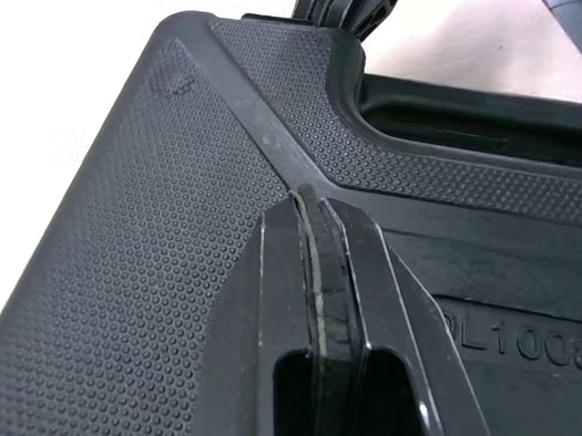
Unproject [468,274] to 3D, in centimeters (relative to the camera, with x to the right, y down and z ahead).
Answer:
(4.3, 1.4, 10.4)

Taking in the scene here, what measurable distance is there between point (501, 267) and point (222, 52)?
0.362 ft

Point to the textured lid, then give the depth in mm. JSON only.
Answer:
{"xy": [146, 283], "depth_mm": 110}

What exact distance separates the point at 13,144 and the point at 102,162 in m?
0.11

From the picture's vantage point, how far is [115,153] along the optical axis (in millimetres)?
133

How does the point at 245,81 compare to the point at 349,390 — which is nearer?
the point at 349,390

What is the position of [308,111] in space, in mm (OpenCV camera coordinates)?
(5, -32, 130)

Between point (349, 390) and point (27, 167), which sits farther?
point (27, 167)

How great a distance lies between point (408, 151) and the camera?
121 mm

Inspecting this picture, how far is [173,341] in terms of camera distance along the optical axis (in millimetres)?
102

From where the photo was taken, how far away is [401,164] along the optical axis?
0.389 ft

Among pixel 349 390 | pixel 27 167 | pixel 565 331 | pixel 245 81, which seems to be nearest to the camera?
pixel 349 390

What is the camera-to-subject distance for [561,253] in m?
0.11

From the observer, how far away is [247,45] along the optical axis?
14.9 cm

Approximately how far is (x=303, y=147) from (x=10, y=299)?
0.09 metres

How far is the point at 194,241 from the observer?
11.3 cm

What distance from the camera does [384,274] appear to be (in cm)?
6.5

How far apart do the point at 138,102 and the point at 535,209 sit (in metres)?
0.12
